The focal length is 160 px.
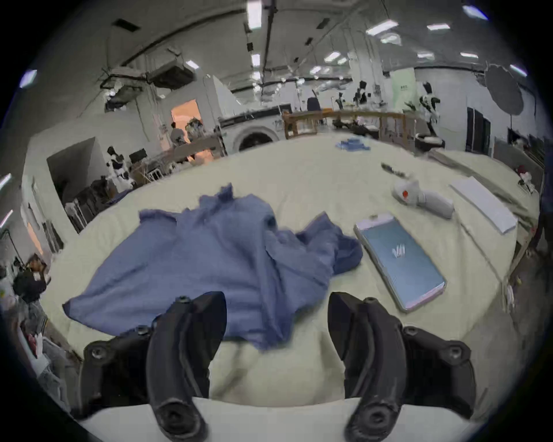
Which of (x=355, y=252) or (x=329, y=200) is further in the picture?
(x=329, y=200)

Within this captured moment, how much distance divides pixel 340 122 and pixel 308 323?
23.005 ft

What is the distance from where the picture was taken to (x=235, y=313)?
0.16m

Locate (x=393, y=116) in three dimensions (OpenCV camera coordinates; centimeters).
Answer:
(142.0, -126.2, 137.6)

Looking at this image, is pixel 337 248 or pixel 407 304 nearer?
pixel 407 304

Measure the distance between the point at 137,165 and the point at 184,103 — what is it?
118.54 inches

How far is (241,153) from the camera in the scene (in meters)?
0.98

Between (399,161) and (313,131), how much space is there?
7.653ft

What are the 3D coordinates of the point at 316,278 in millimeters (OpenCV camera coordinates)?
(42, 61, 162)

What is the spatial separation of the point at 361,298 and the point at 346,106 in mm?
7284

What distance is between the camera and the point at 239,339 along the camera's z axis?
0.484ft

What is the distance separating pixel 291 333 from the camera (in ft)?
0.45

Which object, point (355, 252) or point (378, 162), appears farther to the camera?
point (378, 162)

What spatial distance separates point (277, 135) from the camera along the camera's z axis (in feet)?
4.79

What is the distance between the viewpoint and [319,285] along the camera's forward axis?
16.0cm

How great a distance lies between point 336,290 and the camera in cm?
16.9

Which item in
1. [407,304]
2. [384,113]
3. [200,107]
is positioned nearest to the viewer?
[407,304]

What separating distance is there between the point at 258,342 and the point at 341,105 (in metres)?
7.30

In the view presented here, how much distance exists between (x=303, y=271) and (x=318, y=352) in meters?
0.09

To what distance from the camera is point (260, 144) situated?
152.0cm

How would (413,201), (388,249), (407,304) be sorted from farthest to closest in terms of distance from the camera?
1. (413,201)
2. (388,249)
3. (407,304)

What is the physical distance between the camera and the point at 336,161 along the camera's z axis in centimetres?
50.8

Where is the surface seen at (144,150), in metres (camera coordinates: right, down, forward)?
(-4.681, -2.511, 4.197)
